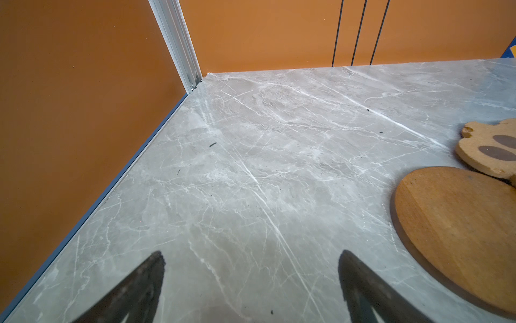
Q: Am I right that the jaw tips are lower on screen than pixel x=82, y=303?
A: No.
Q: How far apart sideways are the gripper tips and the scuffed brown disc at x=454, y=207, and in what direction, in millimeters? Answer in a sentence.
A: The left/right displacement of the scuffed brown disc at x=454, y=207 relative to the tool tip is 172 mm right.
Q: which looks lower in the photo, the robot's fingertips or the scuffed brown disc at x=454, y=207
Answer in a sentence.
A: In the photo, the robot's fingertips appear lower than the scuffed brown disc at x=454, y=207.
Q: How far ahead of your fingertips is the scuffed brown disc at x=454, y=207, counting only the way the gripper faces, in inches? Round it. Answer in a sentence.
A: Along the gripper's pointing direction, the scuffed brown disc at x=454, y=207 lies ahead of the fingertips by 2 in.
